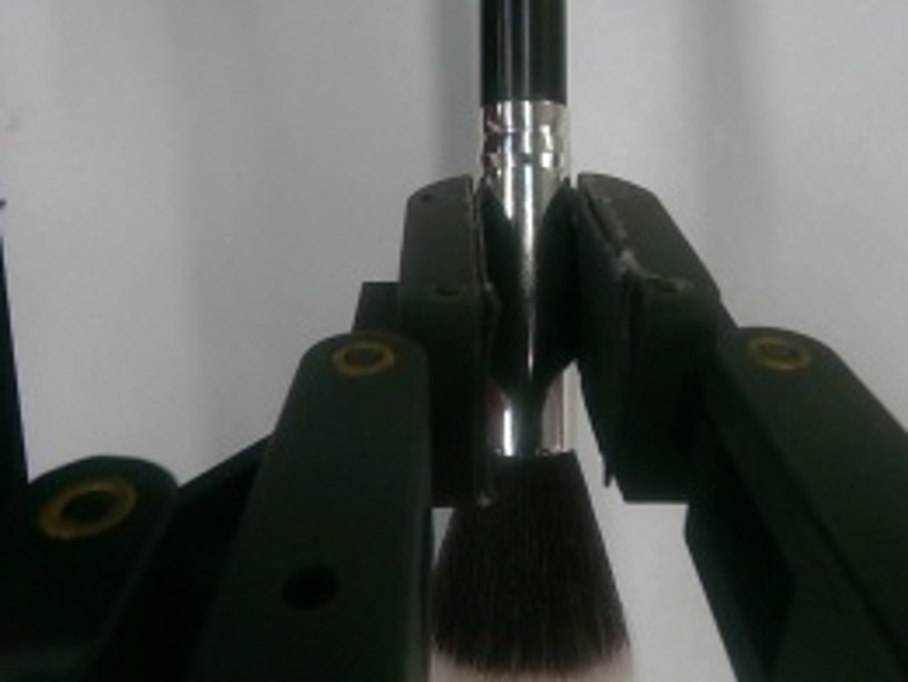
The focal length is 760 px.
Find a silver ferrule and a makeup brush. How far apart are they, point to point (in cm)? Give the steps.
Silver ferrule: pixel (527, 123), depth: about 9.0 cm
Makeup brush: pixel (527, 603), depth: about 8.2 cm
Gap across the image: about 5.4 cm
Depth gap = 9.0 - 8.2 = 0.8 cm
Straight-line distance = sqrt(gap across the image^2 + depth gap^2) = sqrt(5.4^2 + 0.8^2) = 5.5 cm
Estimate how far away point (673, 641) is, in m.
0.157
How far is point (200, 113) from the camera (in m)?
0.179
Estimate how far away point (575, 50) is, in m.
0.168
